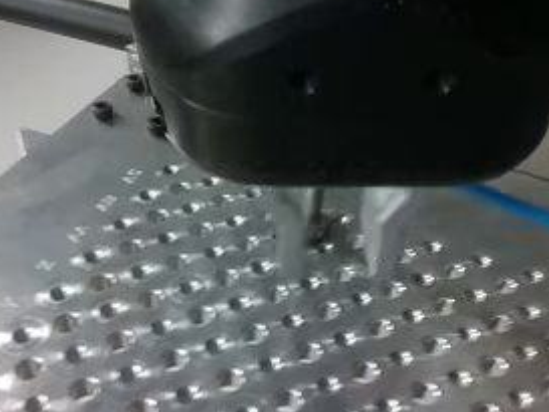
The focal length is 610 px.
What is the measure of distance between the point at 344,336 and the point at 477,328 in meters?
0.050

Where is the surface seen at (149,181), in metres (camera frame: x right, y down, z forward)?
(-0.055, -0.011, 0.271)

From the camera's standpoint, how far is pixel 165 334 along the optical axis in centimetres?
20.9

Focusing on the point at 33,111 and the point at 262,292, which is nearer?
the point at 262,292

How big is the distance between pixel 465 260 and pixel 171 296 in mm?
118

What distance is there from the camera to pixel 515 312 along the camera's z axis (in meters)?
0.226

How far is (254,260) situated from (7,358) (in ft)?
0.303

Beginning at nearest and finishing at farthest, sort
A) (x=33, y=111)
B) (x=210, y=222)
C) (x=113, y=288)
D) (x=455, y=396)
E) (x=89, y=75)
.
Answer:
(x=455, y=396)
(x=113, y=288)
(x=210, y=222)
(x=33, y=111)
(x=89, y=75)

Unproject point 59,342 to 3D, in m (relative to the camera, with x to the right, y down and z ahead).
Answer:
(-0.071, 0.046, 0.204)

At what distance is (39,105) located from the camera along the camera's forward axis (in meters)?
1.548

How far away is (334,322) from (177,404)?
0.062 meters

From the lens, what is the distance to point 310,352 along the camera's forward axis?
0.677 feet

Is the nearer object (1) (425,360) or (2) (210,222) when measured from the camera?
(1) (425,360)

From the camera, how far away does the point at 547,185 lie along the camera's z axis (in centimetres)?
28.5

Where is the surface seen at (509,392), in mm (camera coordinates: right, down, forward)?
(78, 62, 200)

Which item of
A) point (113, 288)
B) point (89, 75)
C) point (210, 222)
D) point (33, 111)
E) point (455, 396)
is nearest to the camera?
point (455, 396)

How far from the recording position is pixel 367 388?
0.198m

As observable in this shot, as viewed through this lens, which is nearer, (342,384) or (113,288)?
(342,384)

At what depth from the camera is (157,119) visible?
0.304 m

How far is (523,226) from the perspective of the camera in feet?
0.864

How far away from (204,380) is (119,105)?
0.171 meters

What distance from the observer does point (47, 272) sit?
0.229 m

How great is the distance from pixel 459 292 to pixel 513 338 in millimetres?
26
